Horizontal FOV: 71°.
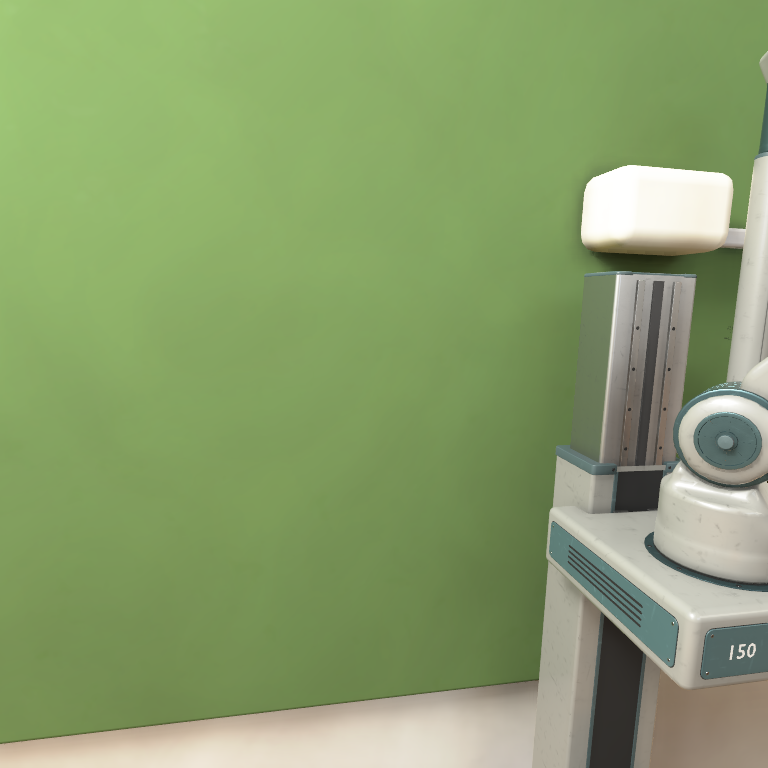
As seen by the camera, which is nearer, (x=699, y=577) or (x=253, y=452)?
(x=699, y=577)

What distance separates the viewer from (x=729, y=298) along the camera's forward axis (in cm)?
103.5

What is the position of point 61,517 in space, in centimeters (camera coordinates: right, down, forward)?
(-51.4, 21.3, 85.6)

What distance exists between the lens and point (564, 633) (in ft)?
2.879

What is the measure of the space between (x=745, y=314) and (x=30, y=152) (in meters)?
1.057

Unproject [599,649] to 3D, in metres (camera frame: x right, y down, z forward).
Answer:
(0.340, 0.419, 0.848)

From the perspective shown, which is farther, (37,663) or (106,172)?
(37,663)

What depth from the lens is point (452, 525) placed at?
99.3cm

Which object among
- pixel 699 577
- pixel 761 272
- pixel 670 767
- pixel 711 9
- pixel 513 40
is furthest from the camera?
pixel 670 767

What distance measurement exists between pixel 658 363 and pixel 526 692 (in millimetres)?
775

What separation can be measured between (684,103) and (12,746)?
164.6 centimetres

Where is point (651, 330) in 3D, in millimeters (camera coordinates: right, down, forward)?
(390, -78, 783)

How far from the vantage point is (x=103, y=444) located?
85.2 centimetres

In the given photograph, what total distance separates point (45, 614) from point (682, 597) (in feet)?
3.057

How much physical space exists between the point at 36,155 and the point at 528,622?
1.155 metres

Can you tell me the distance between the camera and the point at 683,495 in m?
0.636

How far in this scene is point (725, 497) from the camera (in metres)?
0.618

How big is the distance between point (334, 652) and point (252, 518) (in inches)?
11.92

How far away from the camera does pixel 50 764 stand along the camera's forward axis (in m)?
0.964

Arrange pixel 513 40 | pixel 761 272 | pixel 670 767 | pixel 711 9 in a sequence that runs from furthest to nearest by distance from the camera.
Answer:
pixel 670 767 > pixel 711 9 > pixel 513 40 > pixel 761 272

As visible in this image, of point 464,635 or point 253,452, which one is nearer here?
point 253,452

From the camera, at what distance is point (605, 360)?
2.596 feet

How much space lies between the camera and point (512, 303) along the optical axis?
950mm
